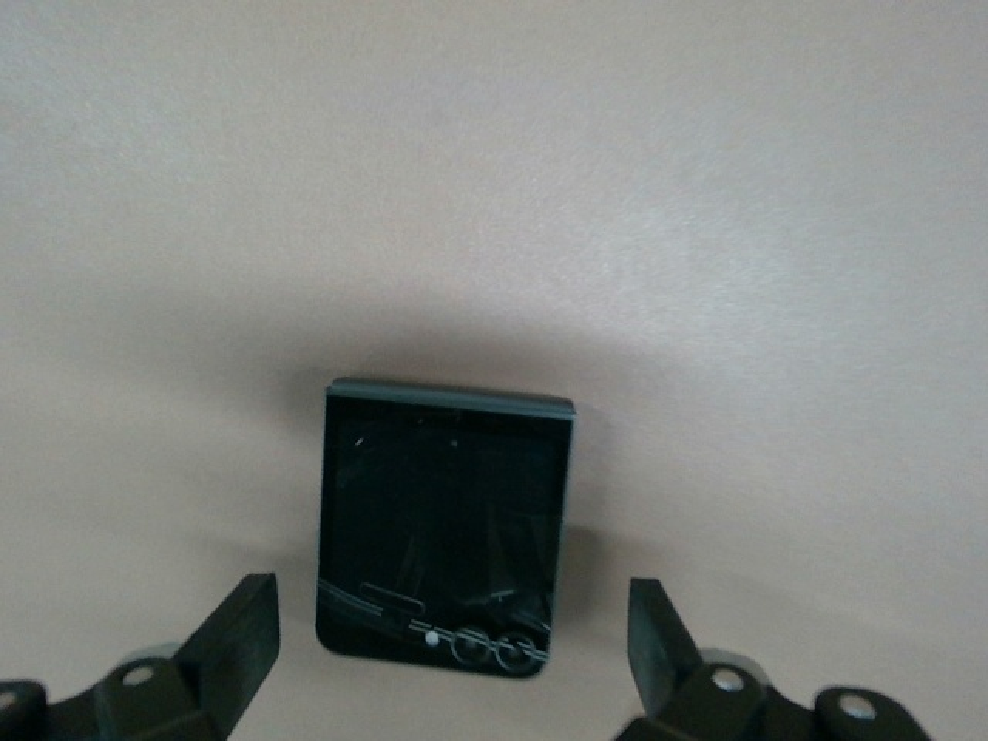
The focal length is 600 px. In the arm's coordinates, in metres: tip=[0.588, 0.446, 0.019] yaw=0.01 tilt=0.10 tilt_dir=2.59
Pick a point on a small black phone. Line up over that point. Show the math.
Small black phone: at (443, 479)
Going straight down, the gripper lands at: (462, 577)
Offset right in the picture ≈ -0.005 m
Offset up in the picture ≈ 0.029 m
Picture right, in the arm's axes = (cos(yaw), sin(yaw)) = (cos(0.01), sin(0.01)) = (1.000, 0.010)
Picture up, in the arm's axes = (-sin(yaw), cos(yaw)) = (-0.010, 1.000)
Move = offset right × picture right + offset up × picture up = -0.005 × (1.000, 0.010) + 0.029 × (-0.010, 1.000) = (-0.005, 0.029) m
New position = tip + move = (0.588, 0.446) + (-0.005, 0.029) = (0.583, 0.475) m
Length of the move = √((-0.005)² + 0.029²) = 0.029 m
Lined up before moving (within 0.02 m)? 0.029 ≥ 0.02, so no
